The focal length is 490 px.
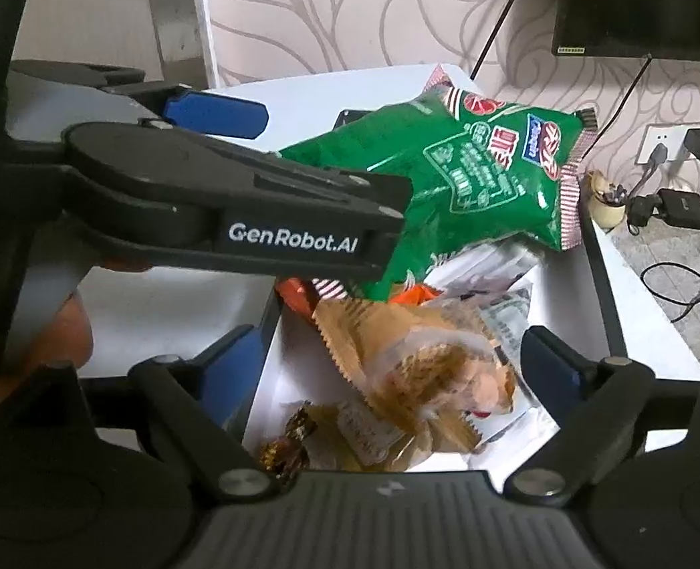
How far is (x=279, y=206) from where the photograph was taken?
0.11 m

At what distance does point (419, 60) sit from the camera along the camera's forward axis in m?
0.63

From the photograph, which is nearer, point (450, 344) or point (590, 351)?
point (450, 344)

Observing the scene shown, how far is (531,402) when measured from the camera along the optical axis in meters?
0.21

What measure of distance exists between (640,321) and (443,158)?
0.538 ft

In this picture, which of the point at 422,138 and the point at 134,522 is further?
the point at 422,138

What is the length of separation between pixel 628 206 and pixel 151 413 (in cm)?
96.1

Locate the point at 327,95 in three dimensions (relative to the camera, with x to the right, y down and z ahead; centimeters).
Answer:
(-2.4, -18.6, 47.0)

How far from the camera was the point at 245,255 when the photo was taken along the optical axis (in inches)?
4.36

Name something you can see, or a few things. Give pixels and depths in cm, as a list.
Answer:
- brown snack packet [428, 373]: 18.2 cm

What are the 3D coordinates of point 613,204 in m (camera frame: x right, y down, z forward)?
(0.476, -0.134, 0.811)

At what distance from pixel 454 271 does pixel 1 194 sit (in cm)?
24.7

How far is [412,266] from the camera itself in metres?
0.23

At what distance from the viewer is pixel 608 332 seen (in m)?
0.23

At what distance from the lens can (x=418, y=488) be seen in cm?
5.9

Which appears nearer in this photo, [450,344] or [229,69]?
[450,344]

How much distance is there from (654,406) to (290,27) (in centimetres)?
61.9

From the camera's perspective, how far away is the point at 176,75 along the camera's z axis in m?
0.54
